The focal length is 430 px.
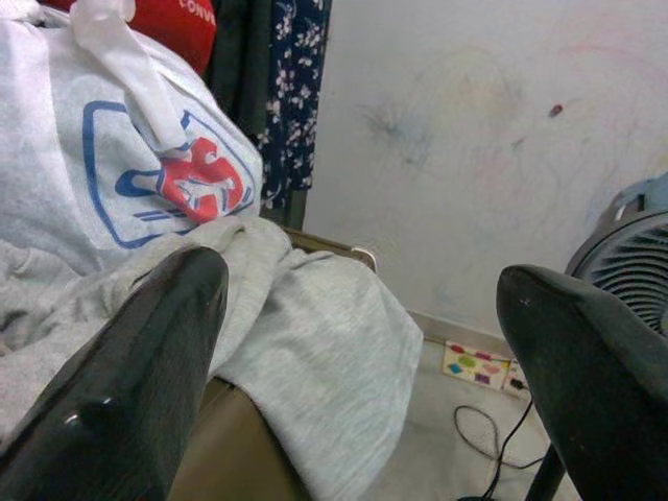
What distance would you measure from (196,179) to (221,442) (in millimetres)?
194

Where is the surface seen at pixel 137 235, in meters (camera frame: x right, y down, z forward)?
(-0.136, -0.012, 0.288)

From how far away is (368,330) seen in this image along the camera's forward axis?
32.1cm

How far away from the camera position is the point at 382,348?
331mm

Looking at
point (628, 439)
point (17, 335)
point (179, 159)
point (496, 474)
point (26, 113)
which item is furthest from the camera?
point (496, 474)

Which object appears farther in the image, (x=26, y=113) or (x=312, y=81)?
(x=312, y=81)

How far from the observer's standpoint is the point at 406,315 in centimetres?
40.2

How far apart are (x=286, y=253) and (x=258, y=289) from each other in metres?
0.097

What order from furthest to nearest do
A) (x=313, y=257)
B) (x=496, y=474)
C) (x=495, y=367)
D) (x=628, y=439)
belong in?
(x=495, y=367), (x=496, y=474), (x=313, y=257), (x=628, y=439)

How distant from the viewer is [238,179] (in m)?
0.366

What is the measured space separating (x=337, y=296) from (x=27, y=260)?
19.1 centimetres

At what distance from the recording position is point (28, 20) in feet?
0.976

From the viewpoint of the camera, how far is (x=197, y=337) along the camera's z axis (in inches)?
3.24

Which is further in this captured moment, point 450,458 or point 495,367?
point 495,367

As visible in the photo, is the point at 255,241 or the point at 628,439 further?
the point at 255,241

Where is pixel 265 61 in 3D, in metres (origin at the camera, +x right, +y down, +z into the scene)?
(-0.153, -0.409, 0.900)

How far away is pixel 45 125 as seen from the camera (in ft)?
0.812

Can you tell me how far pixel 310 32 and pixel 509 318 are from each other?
1210 millimetres

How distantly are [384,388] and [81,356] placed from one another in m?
0.282

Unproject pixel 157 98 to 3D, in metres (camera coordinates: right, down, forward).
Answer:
(-0.121, -0.104, 0.284)

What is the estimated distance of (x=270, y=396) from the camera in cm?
24.6

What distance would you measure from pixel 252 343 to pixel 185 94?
0.244m

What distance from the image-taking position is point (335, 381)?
0.284 m
